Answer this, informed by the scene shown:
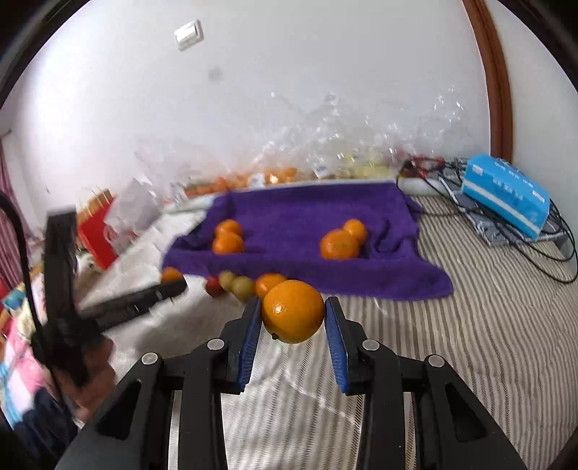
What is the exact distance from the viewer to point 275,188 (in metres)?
0.414

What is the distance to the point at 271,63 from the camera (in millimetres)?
409

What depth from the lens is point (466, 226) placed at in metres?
0.257

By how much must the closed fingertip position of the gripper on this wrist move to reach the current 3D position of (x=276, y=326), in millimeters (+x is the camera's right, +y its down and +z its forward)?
(-9, 3, -26)

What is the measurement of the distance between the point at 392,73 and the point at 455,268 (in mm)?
463

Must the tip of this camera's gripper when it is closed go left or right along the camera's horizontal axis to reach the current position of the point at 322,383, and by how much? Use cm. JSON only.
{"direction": "right", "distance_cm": 2.1}

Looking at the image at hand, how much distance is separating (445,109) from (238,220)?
19.78 inches

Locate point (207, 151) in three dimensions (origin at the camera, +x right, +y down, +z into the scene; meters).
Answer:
(-0.214, -0.237, 0.493)

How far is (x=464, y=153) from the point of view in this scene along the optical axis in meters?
0.415

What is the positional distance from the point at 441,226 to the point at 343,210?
159mm

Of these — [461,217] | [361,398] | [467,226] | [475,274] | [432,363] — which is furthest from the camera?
[461,217]

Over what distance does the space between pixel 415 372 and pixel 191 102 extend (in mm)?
721

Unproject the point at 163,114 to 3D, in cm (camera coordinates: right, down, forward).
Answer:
(-41.3, -41.8, 52.7)

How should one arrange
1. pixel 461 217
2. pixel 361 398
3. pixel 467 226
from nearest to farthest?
1. pixel 361 398
2. pixel 467 226
3. pixel 461 217

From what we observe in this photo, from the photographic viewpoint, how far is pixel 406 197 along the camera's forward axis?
326mm

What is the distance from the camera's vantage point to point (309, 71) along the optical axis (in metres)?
0.410

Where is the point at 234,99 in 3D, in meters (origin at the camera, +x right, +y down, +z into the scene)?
(-0.155, -0.387, 0.481)

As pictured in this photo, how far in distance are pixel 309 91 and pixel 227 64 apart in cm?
24.0

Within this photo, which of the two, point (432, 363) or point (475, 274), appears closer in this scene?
point (432, 363)

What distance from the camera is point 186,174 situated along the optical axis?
50.8cm

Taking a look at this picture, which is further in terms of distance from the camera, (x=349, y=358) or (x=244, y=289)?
(x=244, y=289)

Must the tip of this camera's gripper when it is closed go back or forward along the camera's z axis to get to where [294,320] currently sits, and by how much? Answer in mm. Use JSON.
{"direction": "back", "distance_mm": 28}

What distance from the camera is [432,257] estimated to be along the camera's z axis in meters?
0.230

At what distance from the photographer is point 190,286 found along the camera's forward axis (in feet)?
0.928

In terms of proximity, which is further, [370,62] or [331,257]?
[370,62]

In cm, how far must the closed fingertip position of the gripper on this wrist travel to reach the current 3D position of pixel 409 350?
11.0

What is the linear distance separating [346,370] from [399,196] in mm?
283
